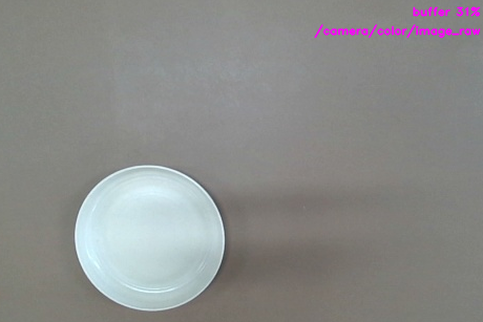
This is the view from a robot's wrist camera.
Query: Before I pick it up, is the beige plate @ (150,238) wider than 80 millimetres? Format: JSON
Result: {"result": true}
